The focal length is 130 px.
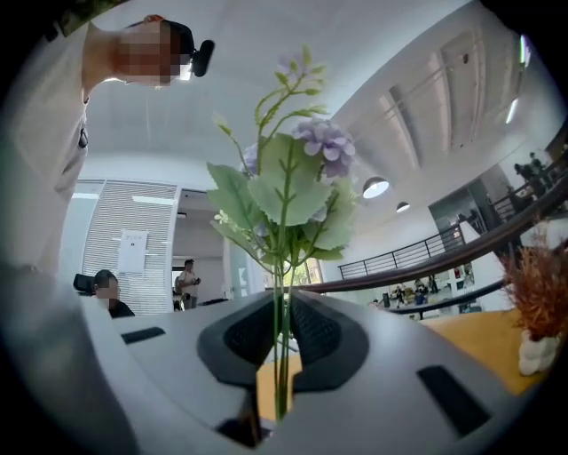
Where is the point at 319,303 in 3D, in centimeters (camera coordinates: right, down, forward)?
(2.2, 5.0, 7.6)

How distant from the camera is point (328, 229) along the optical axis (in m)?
0.105

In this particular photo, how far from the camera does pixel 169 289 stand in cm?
99.0

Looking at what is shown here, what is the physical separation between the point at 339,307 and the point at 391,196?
577.6 centimetres

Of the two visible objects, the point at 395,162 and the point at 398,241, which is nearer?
the point at 395,162

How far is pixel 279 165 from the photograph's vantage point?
92 mm

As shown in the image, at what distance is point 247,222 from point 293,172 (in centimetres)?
5.2

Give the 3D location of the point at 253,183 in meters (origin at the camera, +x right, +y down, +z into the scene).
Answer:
(-0.024, -0.030, 0.094)

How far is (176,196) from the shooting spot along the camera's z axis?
1423 mm

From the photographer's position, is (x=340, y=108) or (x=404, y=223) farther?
(x=404, y=223)

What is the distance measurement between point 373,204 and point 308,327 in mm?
5865

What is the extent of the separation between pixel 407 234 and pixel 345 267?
9.980ft

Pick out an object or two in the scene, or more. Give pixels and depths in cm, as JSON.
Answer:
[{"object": "flowers", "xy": [293, 187], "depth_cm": 9.4}]

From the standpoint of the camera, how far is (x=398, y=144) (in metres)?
2.553

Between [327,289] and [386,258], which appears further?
[386,258]

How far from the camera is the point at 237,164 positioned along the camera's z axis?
7.135 feet

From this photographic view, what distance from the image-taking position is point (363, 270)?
5.082 metres

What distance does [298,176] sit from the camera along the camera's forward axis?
0.093m
